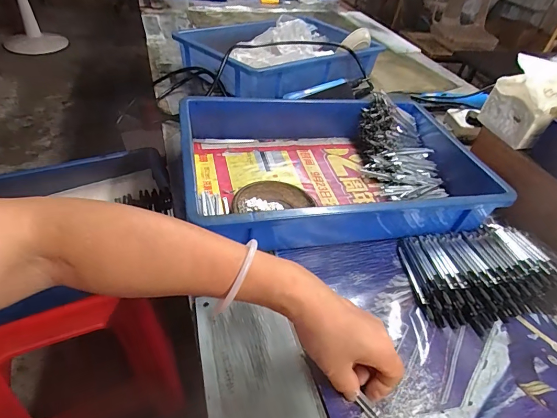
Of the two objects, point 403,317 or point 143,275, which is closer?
point 143,275

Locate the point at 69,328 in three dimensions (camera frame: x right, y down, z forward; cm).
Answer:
(-33.0, 18.8, 56.0)

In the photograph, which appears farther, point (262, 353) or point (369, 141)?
point (369, 141)

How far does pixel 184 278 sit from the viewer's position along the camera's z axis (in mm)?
272

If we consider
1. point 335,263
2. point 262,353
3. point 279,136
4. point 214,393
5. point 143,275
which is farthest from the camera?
point 279,136

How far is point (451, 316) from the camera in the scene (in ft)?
1.331

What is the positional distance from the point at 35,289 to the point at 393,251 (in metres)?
0.400

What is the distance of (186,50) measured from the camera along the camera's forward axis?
2.387 feet

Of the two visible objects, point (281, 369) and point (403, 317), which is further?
point (403, 317)

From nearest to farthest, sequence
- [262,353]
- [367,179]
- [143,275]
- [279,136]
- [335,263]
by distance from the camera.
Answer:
[143,275] → [262,353] → [335,263] → [367,179] → [279,136]

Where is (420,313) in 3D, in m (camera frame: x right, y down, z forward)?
(0.162, 0.120, 0.406)

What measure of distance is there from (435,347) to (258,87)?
51.6cm

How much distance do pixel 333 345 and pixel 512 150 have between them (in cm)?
43.7

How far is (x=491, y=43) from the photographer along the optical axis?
6.222 ft

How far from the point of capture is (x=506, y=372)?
1.205ft

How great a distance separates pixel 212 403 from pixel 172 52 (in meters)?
0.826

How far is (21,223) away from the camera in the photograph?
9.79 inches

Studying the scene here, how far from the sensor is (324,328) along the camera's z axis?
28.2 centimetres

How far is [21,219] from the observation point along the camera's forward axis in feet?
0.824

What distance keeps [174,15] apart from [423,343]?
3.631 feet

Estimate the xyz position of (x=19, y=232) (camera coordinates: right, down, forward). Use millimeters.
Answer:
(-179, 16, 245)

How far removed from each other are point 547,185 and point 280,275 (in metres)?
0.432

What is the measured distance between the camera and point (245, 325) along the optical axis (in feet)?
1.203
